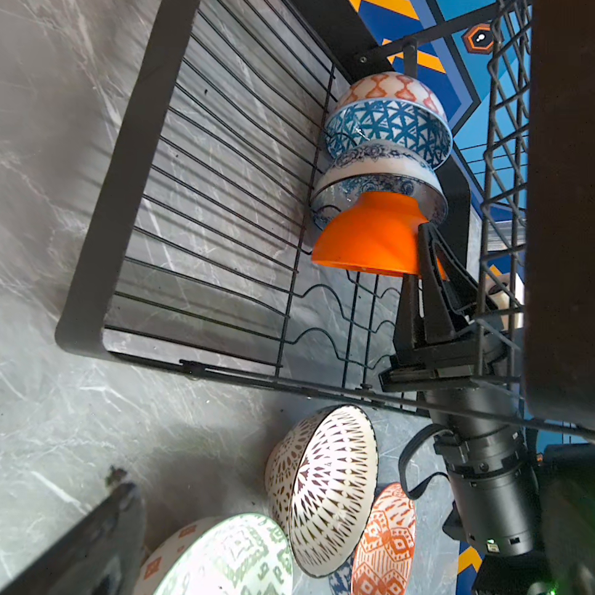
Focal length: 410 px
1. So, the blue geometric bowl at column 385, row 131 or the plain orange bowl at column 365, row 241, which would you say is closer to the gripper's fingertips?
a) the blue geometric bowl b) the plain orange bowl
b) the plain orange bowl
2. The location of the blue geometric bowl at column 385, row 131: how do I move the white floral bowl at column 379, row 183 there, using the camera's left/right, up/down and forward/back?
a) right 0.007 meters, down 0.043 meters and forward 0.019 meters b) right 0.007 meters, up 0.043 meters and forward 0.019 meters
b) right 0.007 meters, up 0.043 meters and forward 0.019 meters
